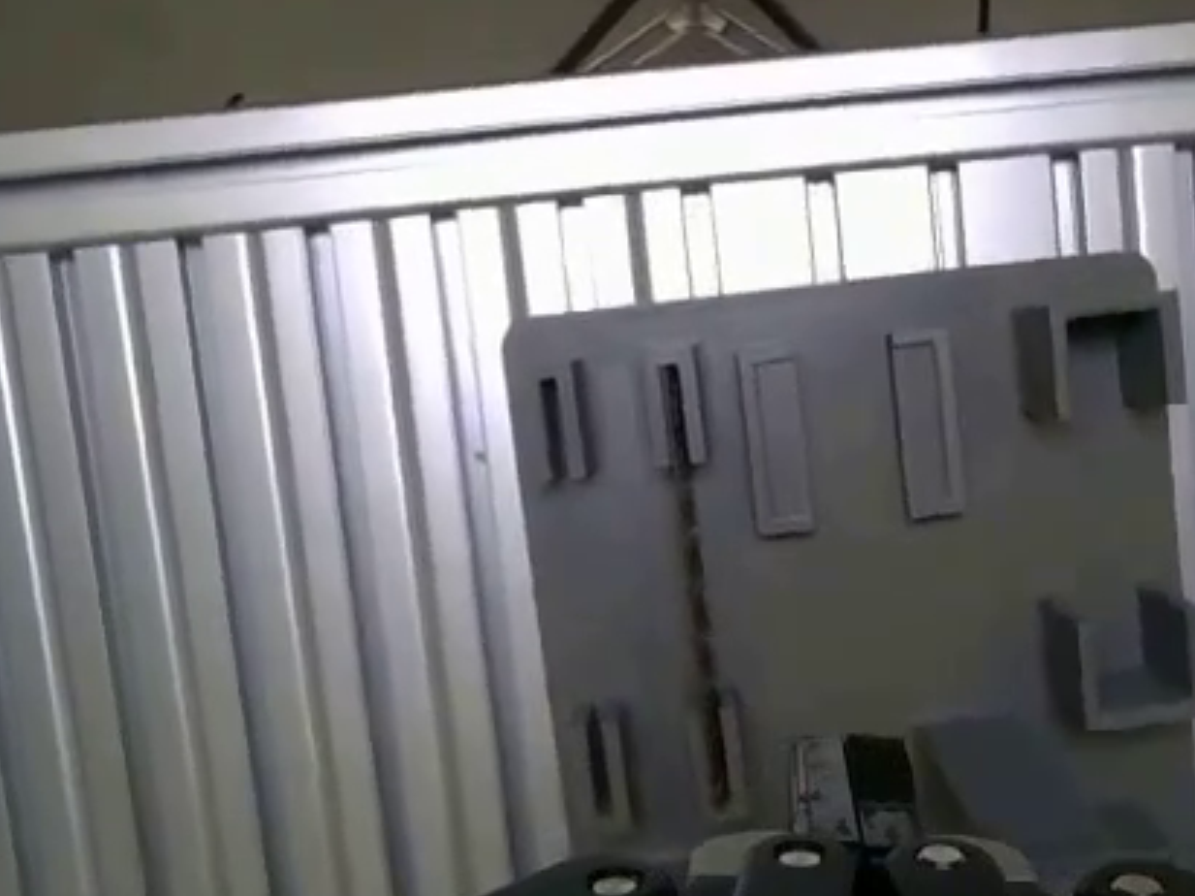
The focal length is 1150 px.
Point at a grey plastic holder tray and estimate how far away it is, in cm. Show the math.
Position in the image: (934, 501)
Edge pixels: (538, 613), (1175, 555)
Apparent size = √((1175 - 538)² + (613 - 555)²) = 640 px
True size ≈ 20.4 cm
Distance = focal length · true size / apparent size = 1150 · 20.4 / 640 = 36.7 cm
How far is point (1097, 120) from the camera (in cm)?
36.5
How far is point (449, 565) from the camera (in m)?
0.368
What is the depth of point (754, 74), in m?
0.358
